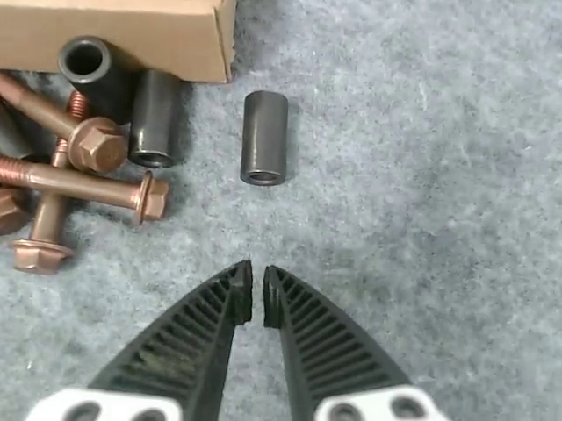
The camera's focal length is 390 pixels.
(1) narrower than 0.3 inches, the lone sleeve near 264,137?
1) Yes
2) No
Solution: 2)
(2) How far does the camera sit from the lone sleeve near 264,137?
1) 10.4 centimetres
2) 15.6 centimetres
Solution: 2)
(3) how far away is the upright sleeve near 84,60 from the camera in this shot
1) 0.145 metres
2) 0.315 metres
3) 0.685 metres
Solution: 1)
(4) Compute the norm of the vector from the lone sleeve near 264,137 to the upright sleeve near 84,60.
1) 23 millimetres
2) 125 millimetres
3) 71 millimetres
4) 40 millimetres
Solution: 3)
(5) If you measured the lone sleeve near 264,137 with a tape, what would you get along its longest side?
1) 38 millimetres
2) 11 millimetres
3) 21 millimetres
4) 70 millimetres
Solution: 1)
